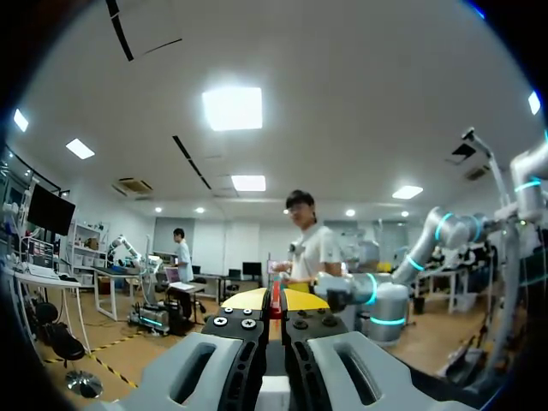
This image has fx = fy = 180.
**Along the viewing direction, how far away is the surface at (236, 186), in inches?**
136.1 in.

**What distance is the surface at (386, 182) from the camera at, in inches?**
131.2 in.

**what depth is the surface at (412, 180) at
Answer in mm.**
3130 mm.

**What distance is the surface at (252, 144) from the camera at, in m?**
2.294 m.

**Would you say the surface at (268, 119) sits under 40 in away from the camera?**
No.

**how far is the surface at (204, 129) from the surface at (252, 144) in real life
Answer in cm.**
67.5 cm.

